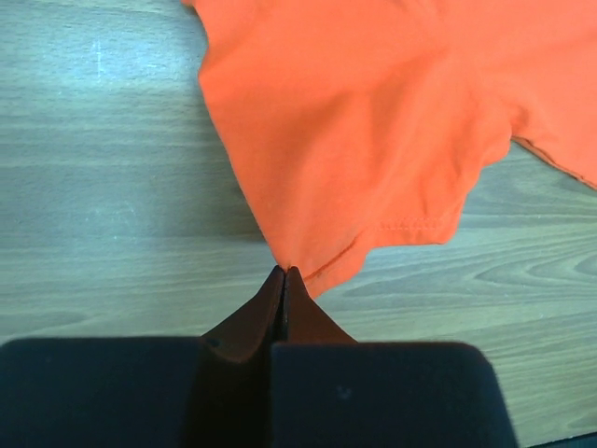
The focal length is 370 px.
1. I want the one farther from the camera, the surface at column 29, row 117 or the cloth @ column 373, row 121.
The cloth @ column 373, row 121.
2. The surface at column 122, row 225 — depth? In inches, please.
About 7 inches.
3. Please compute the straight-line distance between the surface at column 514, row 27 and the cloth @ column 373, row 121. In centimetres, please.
About 10 centimetres.
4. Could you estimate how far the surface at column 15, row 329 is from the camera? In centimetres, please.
That's 19 centimetres.
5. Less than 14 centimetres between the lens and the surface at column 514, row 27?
No.
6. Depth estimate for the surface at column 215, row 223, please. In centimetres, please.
The surface at column 215, row 223 sits about 19 centimetres away.
